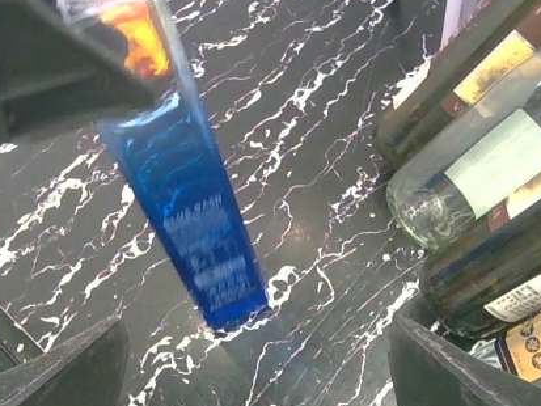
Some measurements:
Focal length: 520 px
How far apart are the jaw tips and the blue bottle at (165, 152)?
The separation between the fingertips and the blue bottle at (165, 152) measures 18.3 cm.
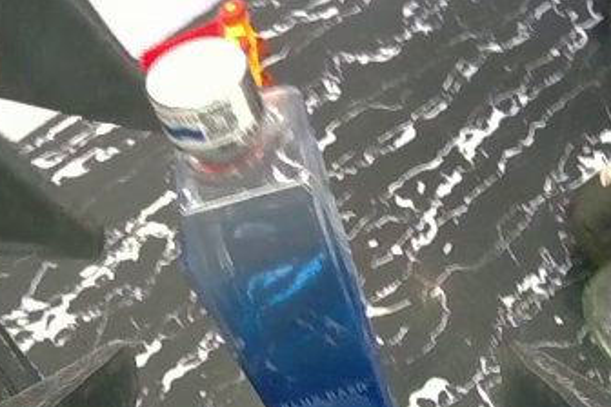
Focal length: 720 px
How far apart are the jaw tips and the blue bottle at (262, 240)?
The separation between the fingertips and the blue bottle at (262, 240) measures 10.5 cm.
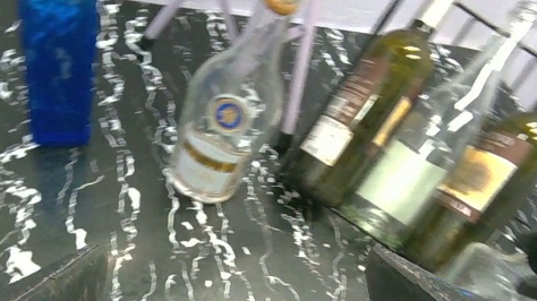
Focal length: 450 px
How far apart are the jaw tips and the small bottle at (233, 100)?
The separation between the fingertips and the small bottle at (233, 100) measures 25.2 cm.
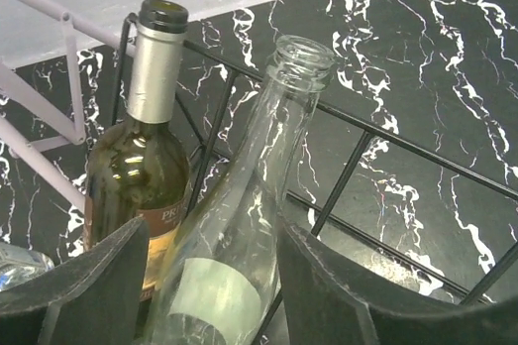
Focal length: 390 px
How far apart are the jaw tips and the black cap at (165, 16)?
The separation between the fingertips and the black cap at (165, 16) measures 12.6 cm.
